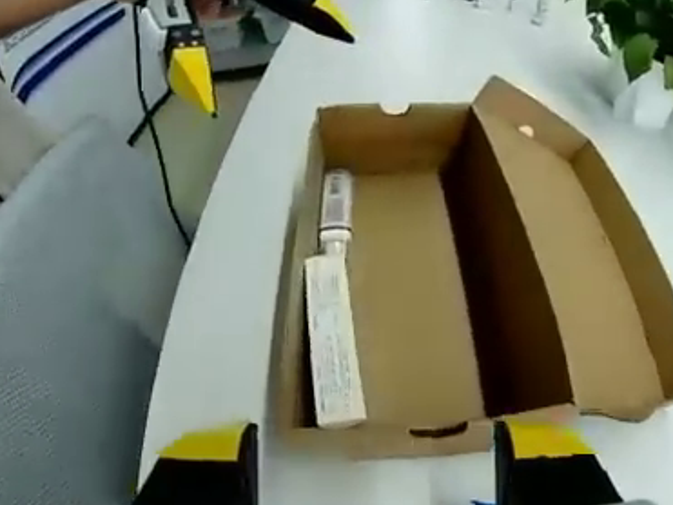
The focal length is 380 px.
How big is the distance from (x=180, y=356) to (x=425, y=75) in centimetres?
54.3

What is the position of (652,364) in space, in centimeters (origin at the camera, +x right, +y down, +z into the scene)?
(25.9, 9.3, 22.7)

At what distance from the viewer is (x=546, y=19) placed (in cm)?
83.0

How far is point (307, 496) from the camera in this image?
220mm

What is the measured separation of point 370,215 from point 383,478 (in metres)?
0.239

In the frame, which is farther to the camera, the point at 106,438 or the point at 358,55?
the point at 358,55

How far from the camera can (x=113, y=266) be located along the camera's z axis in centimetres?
30.4

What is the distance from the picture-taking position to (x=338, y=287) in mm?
249

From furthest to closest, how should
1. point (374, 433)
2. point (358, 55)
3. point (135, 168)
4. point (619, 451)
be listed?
point (358, 55) > point (135, 168) > point (619, 451) > point (374, 433)

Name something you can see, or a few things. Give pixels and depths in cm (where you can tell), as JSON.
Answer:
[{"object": "long white strip", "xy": [332, 336], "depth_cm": 22.7}, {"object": "grey chair", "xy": [29, 375]}]

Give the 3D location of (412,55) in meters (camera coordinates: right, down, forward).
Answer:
(0.133, -0.365, 0.629)

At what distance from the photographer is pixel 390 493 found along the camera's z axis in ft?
0.710

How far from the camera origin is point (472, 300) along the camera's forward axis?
300mm

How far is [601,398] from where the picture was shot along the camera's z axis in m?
0.167

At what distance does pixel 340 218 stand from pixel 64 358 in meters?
0.269

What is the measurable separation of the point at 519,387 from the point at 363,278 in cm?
15.8

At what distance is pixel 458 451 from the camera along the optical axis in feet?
0.700

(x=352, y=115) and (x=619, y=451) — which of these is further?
(x=352, y=115)
